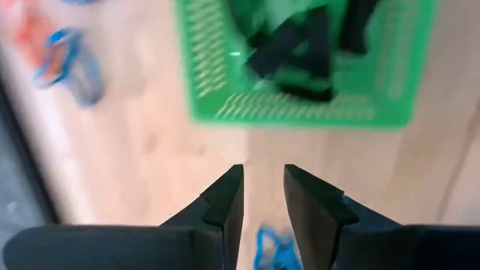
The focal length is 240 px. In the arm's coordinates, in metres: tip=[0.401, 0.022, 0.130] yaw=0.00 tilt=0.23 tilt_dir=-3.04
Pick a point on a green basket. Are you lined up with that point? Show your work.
Green basket: pixel (377, 79)
Spot straight below the gripper: (279, 127)
Error right in the image: about 0.071 m
Error up in the image: about 0.031 m
Image right, in the arm's axes = (cos(yaw), sin(yaw)) = (cos(0.00), sin(0.00)) = (1.000, 0.000)
Image up, in the arm's axes = (-sin(yaw), cos(yaw)) = (0.000, 1.000)
Move = error right * image right + error up * image up = 0.071 * (1.000, 0.000) + 0.031 * (0.000, 1.000) = (0.071, 0.031) m
New position = tip + move = (0.401, 0.022) + (0.071, 0.031) = (0.472, 0.053) m
Distance to move = sqrt(0.071^2 + 0.031^2) = 0.077 m
Lined up (within 0.02 m)? 0.077 >= 0.02, so no
